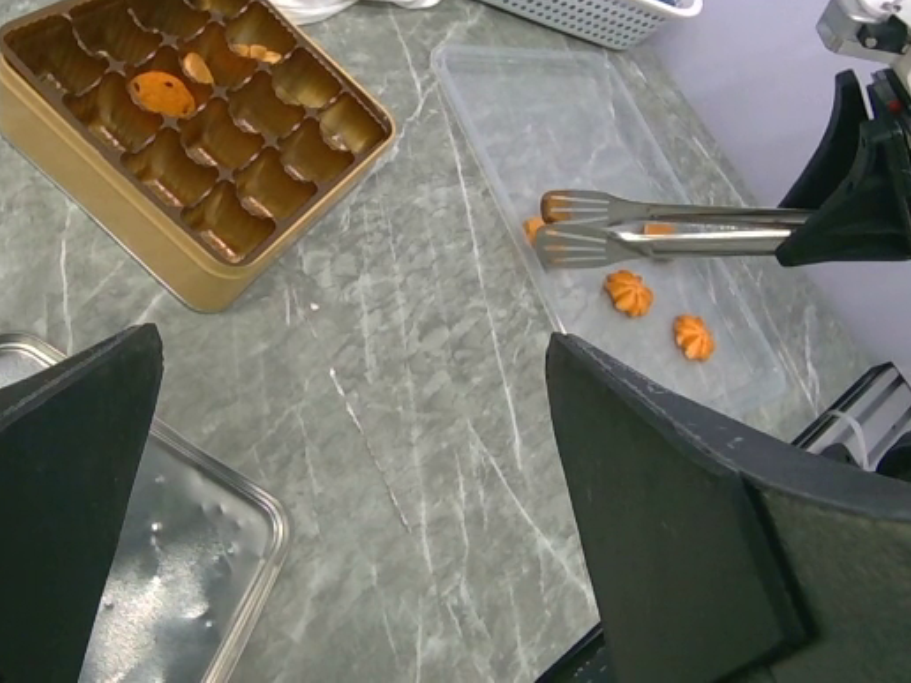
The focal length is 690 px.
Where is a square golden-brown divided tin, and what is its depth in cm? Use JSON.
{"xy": [207, 163], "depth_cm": 42.3}
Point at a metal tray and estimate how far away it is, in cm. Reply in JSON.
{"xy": [202, 542], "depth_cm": 34.8}
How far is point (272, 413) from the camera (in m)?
0.398
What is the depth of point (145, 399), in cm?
14.1
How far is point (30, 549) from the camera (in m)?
0.096
